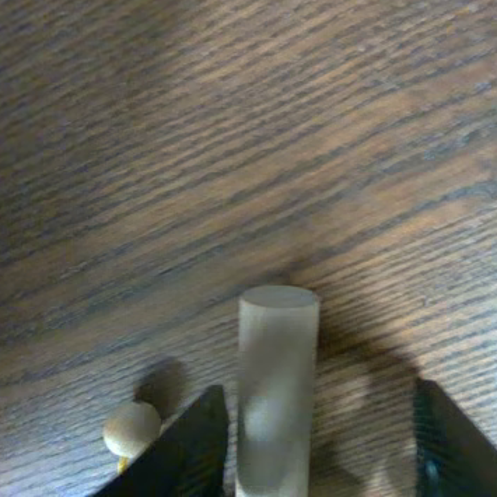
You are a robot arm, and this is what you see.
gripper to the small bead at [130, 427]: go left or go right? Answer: left
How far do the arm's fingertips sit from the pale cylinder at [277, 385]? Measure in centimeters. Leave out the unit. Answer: 1.3
